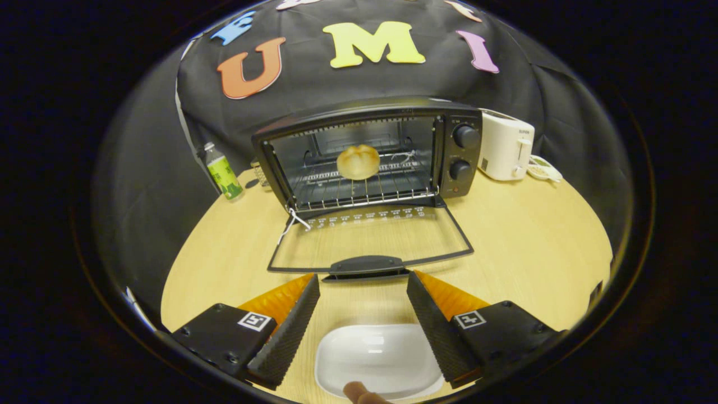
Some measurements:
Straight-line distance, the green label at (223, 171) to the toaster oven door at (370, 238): 0.422 m.
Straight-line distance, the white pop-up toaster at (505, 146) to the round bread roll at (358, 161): 0.301 m.
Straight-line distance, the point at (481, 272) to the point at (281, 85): 0.786 m.
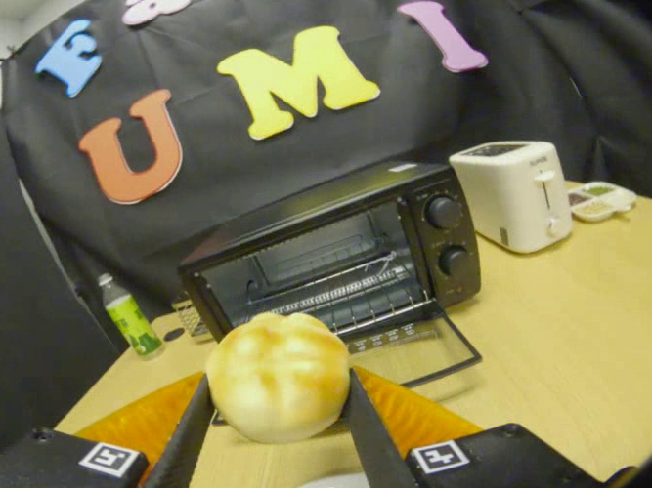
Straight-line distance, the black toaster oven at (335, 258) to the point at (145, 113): 0.684 m.
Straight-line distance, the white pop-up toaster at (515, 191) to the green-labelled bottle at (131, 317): 0.667 m.
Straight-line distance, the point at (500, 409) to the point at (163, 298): 0.825 m.
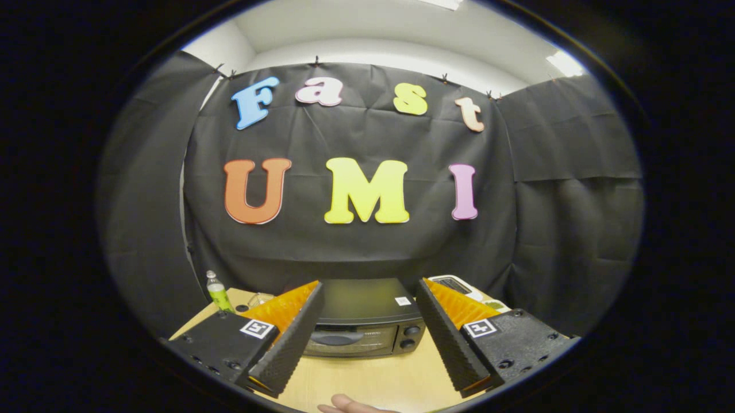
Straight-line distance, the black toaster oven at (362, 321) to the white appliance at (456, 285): 0.346 m.
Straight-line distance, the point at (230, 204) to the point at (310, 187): 0.368 m.
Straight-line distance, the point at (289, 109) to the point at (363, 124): 0.380 m.
